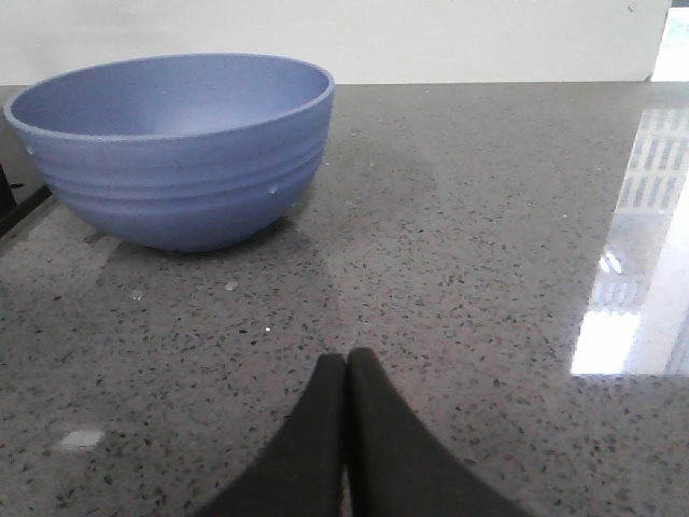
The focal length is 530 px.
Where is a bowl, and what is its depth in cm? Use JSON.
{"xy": [178, 147], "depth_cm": 19.5}
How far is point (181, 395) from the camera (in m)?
0.184
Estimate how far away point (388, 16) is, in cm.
51.7
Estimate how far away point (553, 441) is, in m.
0.167
